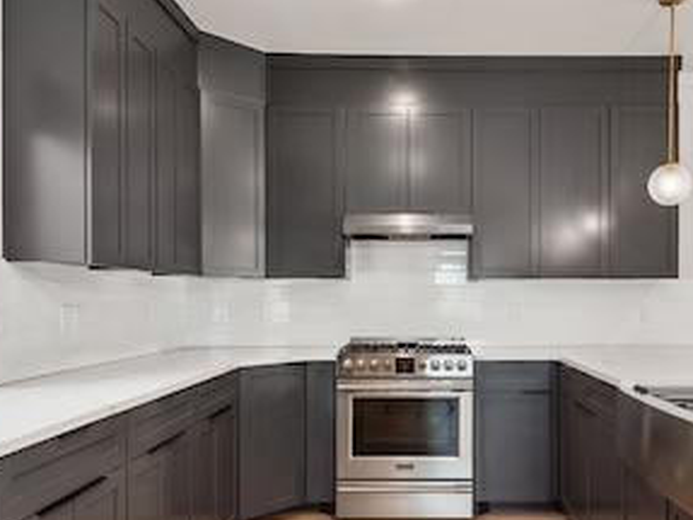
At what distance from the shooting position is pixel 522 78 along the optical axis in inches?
158

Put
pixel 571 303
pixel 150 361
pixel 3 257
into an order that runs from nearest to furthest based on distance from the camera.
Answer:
pixel 3 257
pixel 150 361
pixel 571 303

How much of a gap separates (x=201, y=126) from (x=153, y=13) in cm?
72

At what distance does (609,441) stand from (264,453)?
1.81m

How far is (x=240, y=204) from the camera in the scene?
158 inches

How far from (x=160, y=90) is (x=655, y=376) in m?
2.56

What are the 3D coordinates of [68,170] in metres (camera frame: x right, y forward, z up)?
(-0.98, 2.60, 0.31)

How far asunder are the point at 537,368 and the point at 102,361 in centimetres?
225

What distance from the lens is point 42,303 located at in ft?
9.22

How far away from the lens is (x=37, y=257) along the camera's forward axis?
8.41ft

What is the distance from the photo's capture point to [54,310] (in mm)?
2899

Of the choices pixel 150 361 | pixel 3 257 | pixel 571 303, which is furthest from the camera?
pixel 571 303

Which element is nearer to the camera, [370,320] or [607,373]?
[607,373]

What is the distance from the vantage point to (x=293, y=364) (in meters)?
3.72

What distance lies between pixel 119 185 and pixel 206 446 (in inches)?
46.1

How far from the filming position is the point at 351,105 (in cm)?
411

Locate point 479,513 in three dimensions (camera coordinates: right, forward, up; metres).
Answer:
(0.76, 3.65, -1.44)

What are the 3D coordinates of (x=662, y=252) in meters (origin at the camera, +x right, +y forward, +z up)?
(1.92, 3.88, 0.04)

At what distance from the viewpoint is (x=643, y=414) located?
217cm

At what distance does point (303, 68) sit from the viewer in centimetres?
415

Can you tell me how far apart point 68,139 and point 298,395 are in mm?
1786

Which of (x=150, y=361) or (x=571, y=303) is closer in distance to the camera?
(x=150, y=361)

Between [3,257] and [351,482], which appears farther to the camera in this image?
[351,482]
